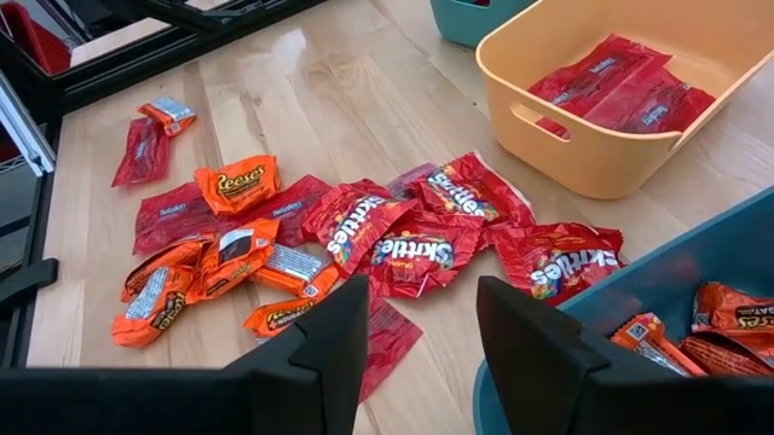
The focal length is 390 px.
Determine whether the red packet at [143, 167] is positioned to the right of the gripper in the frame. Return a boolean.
false
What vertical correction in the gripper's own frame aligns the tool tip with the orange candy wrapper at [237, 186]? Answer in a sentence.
The TCP, moving up or down in the end effector's frame to center on the orange candy wrapper at [237, 186], needs to go 3.6 centimetres down.
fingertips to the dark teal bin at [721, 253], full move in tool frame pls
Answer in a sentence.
Using the gripper's own axes, the move from the fingertips to the dark teal bin at [721, 253] is 16.0 centimetres right, 3.1 centimetres down and 8.6 centimetres forward.
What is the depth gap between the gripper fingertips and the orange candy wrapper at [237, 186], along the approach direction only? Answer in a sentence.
The orange candy wrapper at [237, 186] lies ahead of the gripper tips, along the gripper axis, by 23.0 centimetres.
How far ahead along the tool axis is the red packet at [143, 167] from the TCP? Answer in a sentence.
The remaining forward travel before the fingers are even with the red packet at [143, 167] is 30.0 centimetres.
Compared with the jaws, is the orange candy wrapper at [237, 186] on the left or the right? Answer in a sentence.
To bring the tool in line with the orange candy wrapper at [237, 186], nudge it left.
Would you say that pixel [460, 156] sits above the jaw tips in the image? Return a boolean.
True.
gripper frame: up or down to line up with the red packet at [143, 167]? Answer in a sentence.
In the tool frame, pointing straight at the red packet at [143, 167] requires the gripper to move down.
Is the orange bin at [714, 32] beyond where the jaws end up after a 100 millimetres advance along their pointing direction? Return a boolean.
true
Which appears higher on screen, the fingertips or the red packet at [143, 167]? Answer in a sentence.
In the picture, the red packet at [143, 167] appears higher than the fingertips.
